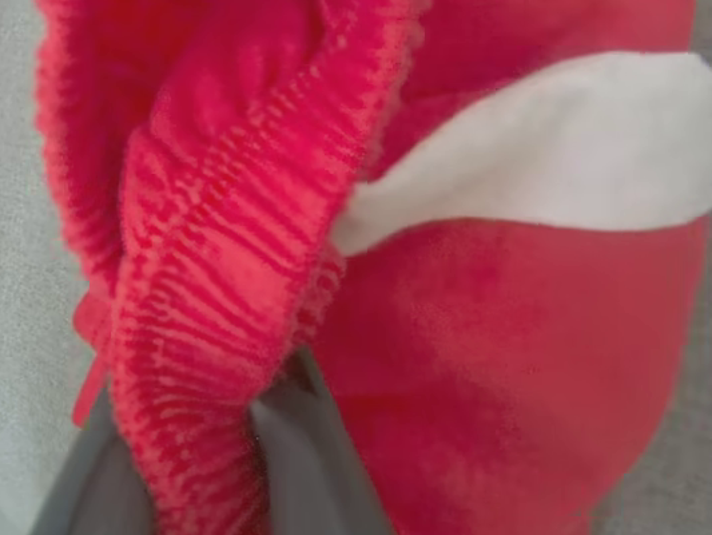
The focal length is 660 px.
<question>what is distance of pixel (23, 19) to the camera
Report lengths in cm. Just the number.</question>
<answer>31.6</answer>
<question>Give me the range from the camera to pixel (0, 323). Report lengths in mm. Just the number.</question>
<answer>304</answer>
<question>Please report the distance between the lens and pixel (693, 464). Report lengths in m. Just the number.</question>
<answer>0.152</answer>
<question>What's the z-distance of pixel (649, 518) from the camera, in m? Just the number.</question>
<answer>0.156</answer>
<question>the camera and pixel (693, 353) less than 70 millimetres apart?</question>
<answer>no</answer>
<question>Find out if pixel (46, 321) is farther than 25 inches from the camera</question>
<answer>no</answer>
